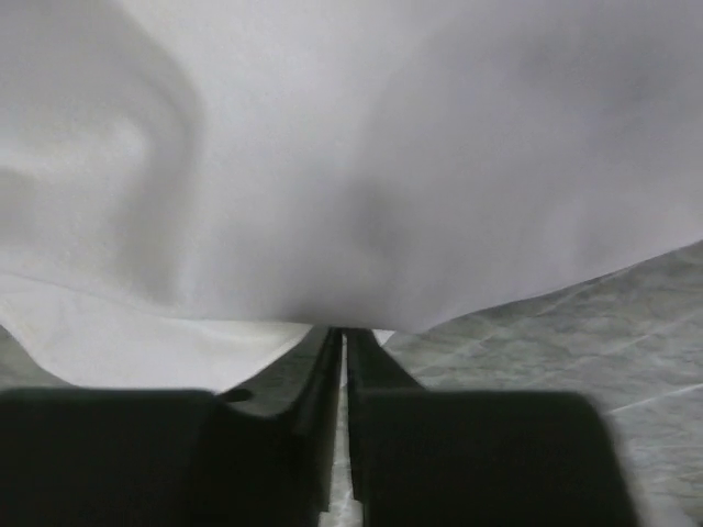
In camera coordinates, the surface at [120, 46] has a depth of 99mm.
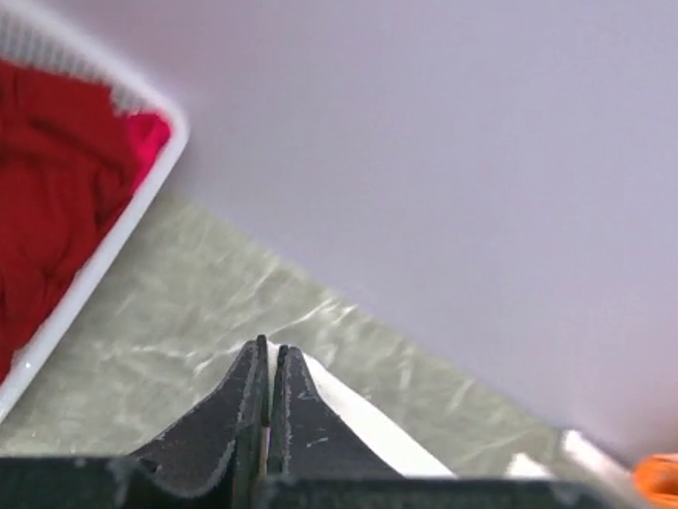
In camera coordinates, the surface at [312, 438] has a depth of 86mm.
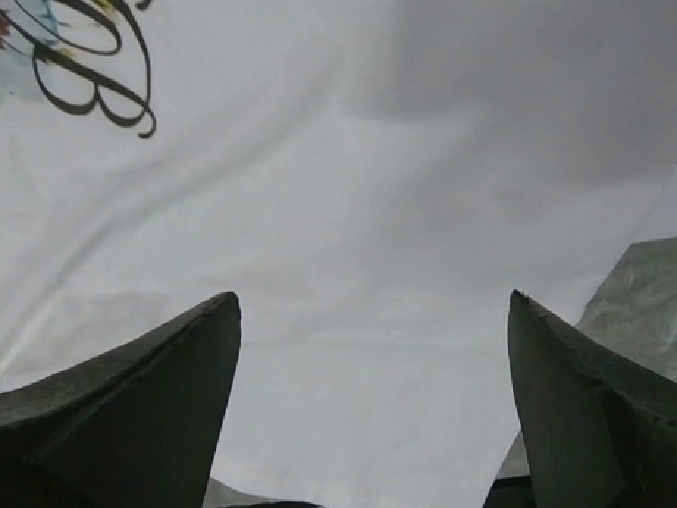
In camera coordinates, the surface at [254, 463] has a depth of 327mm.
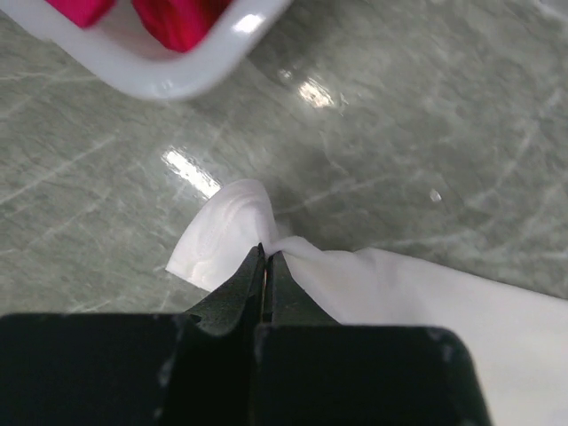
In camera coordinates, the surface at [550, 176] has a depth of 220mm.
